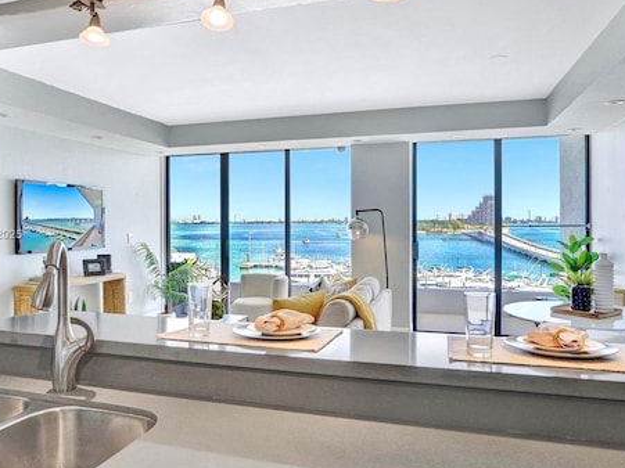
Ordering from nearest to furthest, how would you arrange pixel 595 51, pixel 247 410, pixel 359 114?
pixel 247 410 < pixel 595 51 < pixel 359 114

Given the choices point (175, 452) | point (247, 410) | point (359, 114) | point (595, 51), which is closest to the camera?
point (175, 452)

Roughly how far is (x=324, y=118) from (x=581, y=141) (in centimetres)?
278

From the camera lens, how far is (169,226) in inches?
266

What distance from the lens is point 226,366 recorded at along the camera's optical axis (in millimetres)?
1325

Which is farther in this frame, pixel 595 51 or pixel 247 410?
pixel 595 51

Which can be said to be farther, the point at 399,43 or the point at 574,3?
the point at 399,43

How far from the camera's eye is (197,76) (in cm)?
390

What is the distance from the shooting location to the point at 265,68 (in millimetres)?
3718

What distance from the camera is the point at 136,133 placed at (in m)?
5.25

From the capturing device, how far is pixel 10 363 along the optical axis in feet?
5.08

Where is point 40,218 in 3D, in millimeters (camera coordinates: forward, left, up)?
(4620, 2627, 155)

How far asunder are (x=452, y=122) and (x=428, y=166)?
916 millimetres

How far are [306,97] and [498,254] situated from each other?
2.84 metres

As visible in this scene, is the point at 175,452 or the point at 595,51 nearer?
the point at 175,452

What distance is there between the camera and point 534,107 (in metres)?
4.78

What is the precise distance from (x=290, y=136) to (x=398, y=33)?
2562 millimetres

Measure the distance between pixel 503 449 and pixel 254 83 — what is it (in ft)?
12.0

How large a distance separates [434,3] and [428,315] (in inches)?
157

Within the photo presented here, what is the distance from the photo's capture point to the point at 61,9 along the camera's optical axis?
1.83 m

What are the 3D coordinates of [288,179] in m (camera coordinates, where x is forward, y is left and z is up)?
(6.33, 0.31, 0.71)

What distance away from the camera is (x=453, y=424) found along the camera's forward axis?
3.80ft

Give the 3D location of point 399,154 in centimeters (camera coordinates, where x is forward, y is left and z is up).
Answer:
(565, -99, 91)
